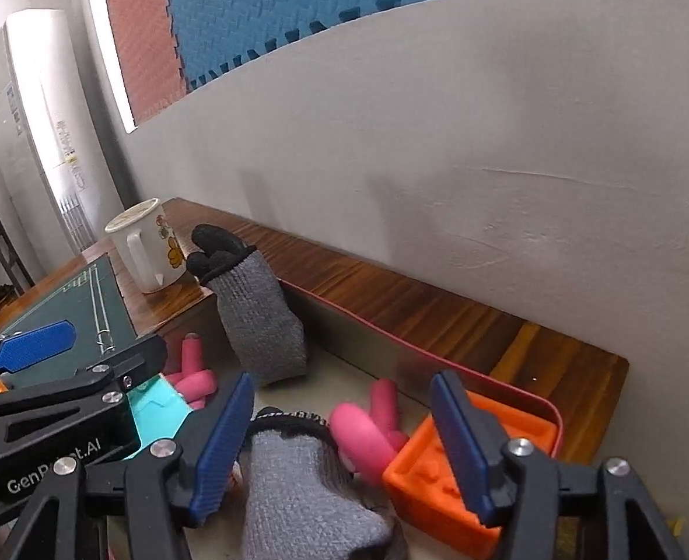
straight-line distance the point at 571,524 to the grey glove at 307,522 ... 12.9 cm
depth order the point at 613,418 vs the point at 271,150 - farther ... the point at 271,150
dist the point at 91,87 to the point at 510,307 ... 171.3 cm
